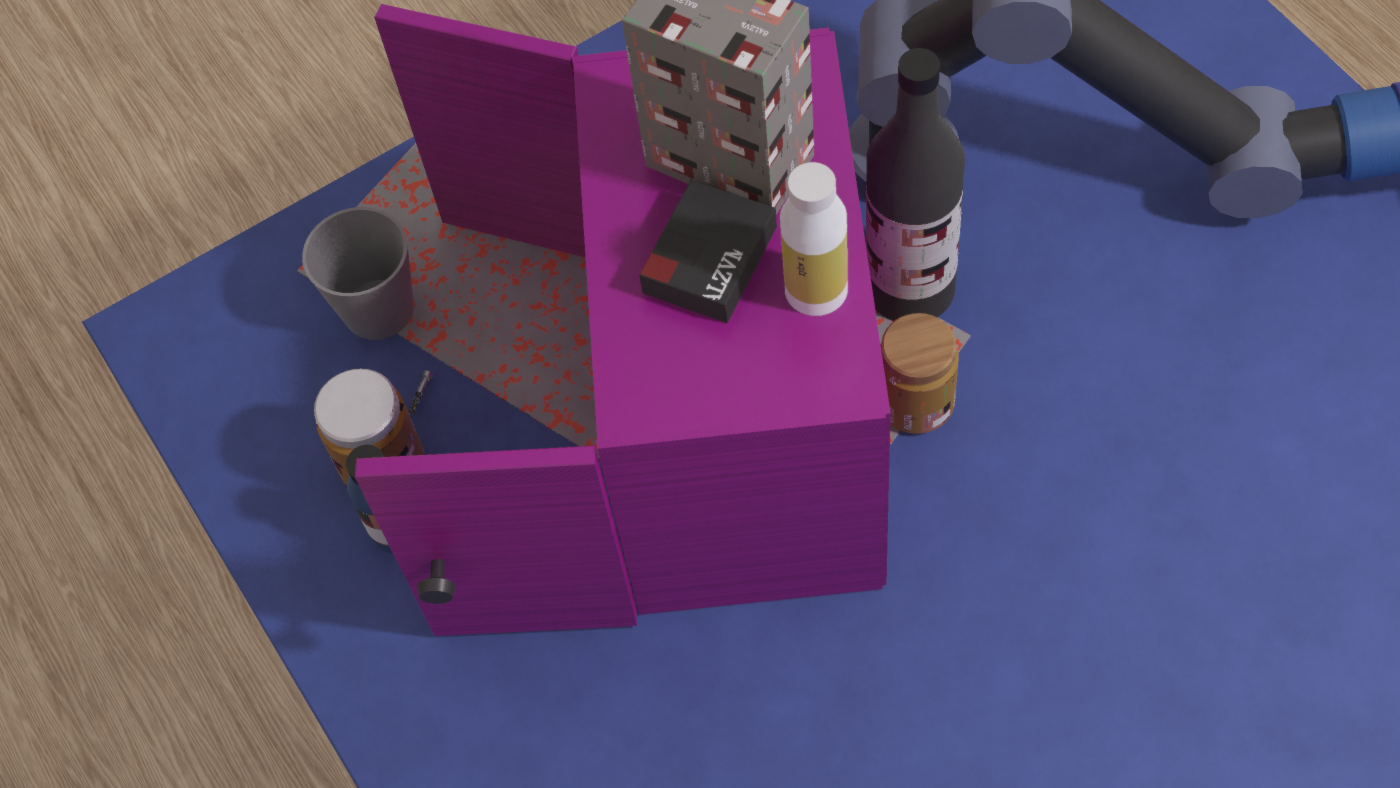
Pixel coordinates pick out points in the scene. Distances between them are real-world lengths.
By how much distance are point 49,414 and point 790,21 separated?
1.787 meters

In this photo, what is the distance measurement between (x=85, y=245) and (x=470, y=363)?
1404mm

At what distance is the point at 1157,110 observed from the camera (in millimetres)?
1588

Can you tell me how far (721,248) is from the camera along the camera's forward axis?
1.354 meters

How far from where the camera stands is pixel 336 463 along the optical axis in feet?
5.197

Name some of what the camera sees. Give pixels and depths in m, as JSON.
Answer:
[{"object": "bottle", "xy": [814, 241], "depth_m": 1.273}, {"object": "bolt", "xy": [420, 390], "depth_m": 1.668}]

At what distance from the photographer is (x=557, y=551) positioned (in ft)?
4.686

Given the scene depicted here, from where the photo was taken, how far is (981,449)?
161.2cm

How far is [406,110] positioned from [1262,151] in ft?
2.288

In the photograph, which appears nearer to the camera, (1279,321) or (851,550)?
(851,550)

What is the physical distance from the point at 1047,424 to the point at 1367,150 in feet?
1.118

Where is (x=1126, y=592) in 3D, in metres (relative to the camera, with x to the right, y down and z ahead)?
(0.333, 0.155, 1.543)

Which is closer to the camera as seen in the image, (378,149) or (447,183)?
(447,183)

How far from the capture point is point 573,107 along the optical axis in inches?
60.19

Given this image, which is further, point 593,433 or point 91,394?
point 91,394

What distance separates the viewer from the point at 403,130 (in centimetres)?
294.6

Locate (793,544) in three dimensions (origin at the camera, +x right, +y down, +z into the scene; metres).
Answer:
(0.069, 0.112, 1.471)

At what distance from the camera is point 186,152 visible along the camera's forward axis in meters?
2.956
